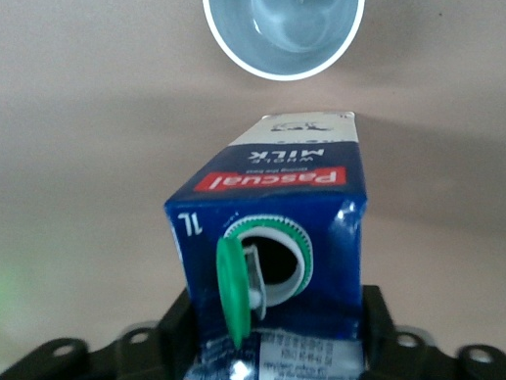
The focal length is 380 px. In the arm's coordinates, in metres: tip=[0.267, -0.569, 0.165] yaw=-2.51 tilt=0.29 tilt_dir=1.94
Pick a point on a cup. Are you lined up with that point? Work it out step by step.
Cup: pixel (284, 4)
Spot straight below the gripper: (283, 314)
Gap right in the image ~ -0.017 m
Gap up in the image ~ 0.130 m
Image right, in the arm's axes = (cos(yaw), sin(yaw)) = (cos(-2.51), sin(-2.51)) = (-0.807, -0.590)
Image up, in the arm's axes = (-sin(yaw), cos(yaw)) = (0.590, -0.807)
Move = gap right * image right + gap up * image up = -0.017 * (-0.807, -0.590) + 0.130 * (0.590, -0.807) = (0.090, -0.095) m
New position = tip + move = (0.267, -0.569) + (0.090, -0.095) = (0.357, -0.664) m
Distance to move = sqrt(0.090**2 + (-0.095)**2) = 0.131 m
Lined up (within 0.02 m)? 0.131 >= 0.02, so no
